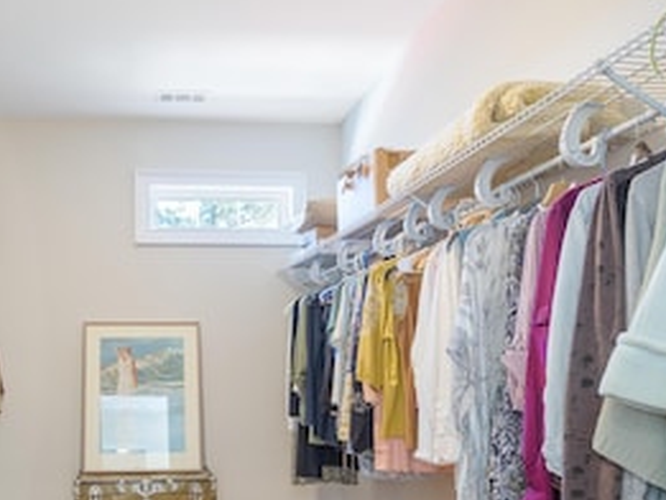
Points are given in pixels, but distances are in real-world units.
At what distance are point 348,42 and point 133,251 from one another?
4.83 feet

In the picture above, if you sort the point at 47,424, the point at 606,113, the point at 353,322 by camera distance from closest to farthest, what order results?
the point at 606,113 → the point at 353,322 → the point at 47,424

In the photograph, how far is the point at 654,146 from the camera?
182 centimetres

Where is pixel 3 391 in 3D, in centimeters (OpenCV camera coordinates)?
(-179, 75, 290)

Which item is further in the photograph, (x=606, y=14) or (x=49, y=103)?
(x=49, y=103)

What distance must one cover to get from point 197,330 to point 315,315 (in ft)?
2.93

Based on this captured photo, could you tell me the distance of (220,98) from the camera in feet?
10.9

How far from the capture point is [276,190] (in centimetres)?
370

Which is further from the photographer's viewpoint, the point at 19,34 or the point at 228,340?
the point at 228,340

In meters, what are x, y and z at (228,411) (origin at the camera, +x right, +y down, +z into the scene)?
(-0.61, 0.92, 3.34)

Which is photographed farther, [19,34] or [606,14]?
[19,34]

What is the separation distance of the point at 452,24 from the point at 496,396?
1.60 meters

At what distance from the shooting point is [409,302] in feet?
6.98

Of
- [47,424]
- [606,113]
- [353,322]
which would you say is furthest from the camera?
[47,424]

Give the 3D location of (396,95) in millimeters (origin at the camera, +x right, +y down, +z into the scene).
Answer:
(213, -662, 3116)

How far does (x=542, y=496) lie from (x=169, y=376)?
2.30m

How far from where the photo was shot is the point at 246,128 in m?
3.67

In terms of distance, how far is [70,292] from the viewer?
3.16 m

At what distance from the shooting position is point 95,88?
9.87ft

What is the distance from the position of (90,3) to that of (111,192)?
3.83 feet

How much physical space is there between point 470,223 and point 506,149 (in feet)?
0.78

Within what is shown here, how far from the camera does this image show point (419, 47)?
9.67 feet

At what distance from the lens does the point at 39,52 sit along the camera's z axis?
264 cm
